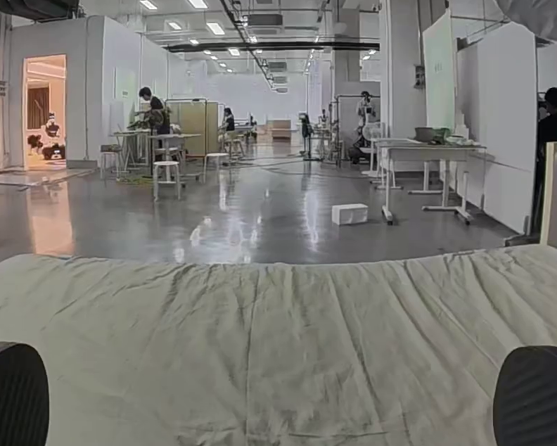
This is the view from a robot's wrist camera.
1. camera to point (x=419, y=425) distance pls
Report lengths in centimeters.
56 cm
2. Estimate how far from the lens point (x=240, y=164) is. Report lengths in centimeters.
742 cm
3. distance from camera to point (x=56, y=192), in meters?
5.09 m
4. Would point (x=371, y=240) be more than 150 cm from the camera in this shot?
yes
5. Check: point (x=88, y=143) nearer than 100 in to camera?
no
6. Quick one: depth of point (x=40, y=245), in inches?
116 in
